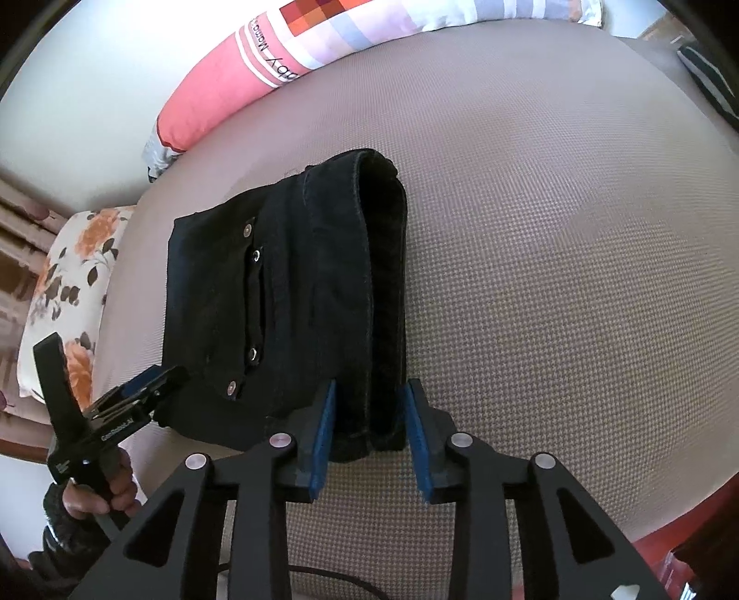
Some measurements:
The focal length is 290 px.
distance from point (359, 517) to point (524, 488) (centimeters): 12.2
point (524, 488) distance from viewpoint (centimeters): 6.1
point (359, 517) observed depth (centimeters): 14.3
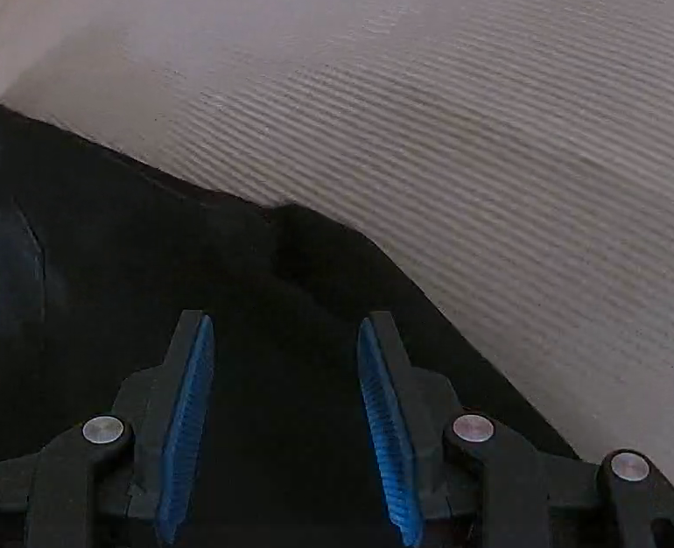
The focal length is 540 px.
distance from point (403, 401) to point (642, 413) (centimeters): 8.3
point (9, 312) distance from viewpoint (centimeters): 20.3
point (403, 401) observed depth (centimeters): 9.2
